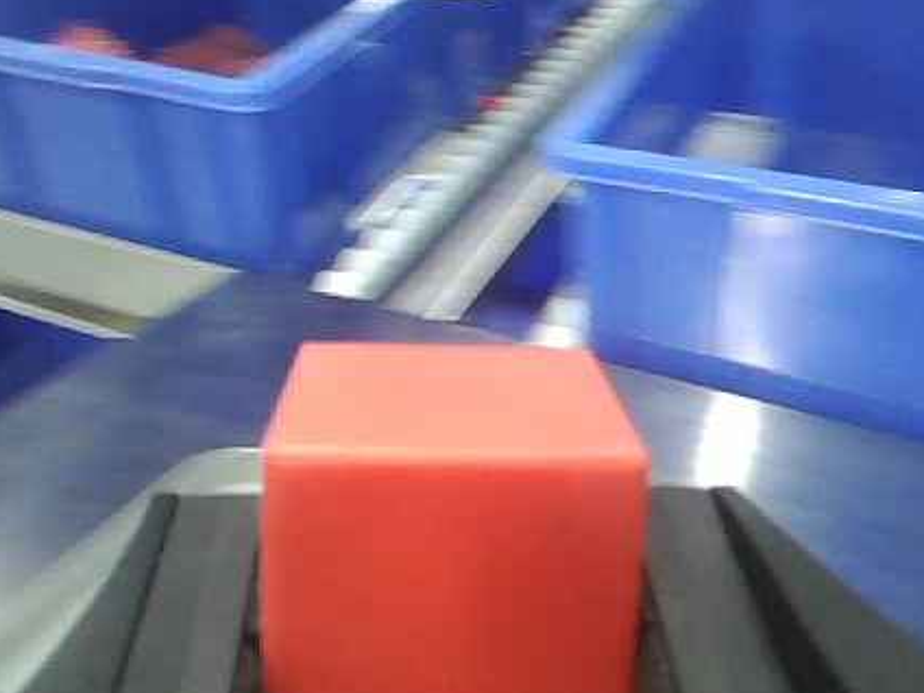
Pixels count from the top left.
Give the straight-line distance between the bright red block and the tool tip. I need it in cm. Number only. 2.4
